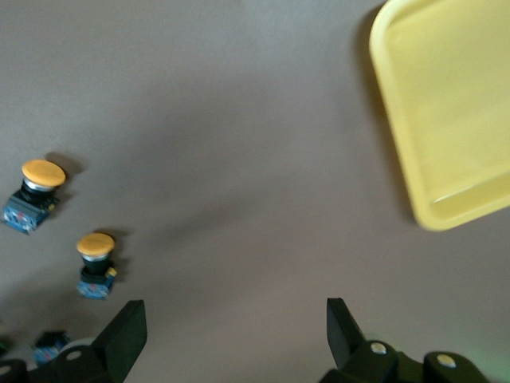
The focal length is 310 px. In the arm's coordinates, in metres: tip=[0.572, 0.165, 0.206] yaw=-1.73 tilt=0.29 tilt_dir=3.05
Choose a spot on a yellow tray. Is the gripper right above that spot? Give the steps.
Yellow tray: pixel (440, 52)
Going straight down, the gripper lands at: (241, 173)
Error right in the image ≈ 0.207 m
Error up in the image ≈ 0.126 m
Image right, in the arm's axes = (cos(yaw), sin(yaw)) = (cos(-1.73), sin(-1.73)) = (-0.159, -0.987)
Image up, in the arm's axes = (-sin(yaw), cos(yaw)) = (0.987, -0.159)
Move = error right × image right + error up × image up = 0.207 × (-0.159, -0.987) + 0.126 × (0.987, -0.159) = (0.091, -0.224) m
New position = tip + move = (0.572, 0.165) + (0.091, -0.224) = (0.663, -0.059) m
Distance to move = √(0.091² + (-0.224)²) = 0.242 m
Lined up (within 0.02 m)? 0.242 ≥ 0.02, so no
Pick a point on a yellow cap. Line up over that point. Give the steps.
Yellow cap: pixel (41, 171)
Going straight down, the gripper lands at: (241, 173)
Error right in the image ≈ -0.204 m
Error up in the image ≈ 0.017 m
Image right, in the arm's axes = (cos(yaw), sin(yaw)) = (cos(-1.73), sin(-1.73)) = (-0.159, -0.987)
Image up, in the arm's axes = (-sin(yaw), cos(yaw)) = (0.987, -0.159)
Move = error right × image right + error up × image up = -0.204 × (-0.159, -0.987) + 0.017 × (0.987, -0.159) = (0.049, 0.199) m
New position = tip + move = (0.572, 0.165) + (0.049, 0.199) = (0.621, 0.364) m
Distance to move = √(0.049² + 0.199²) = 0.205 m
Lined up before moving (within 0.02 m)? 0.205 ≥ 0.02, so no
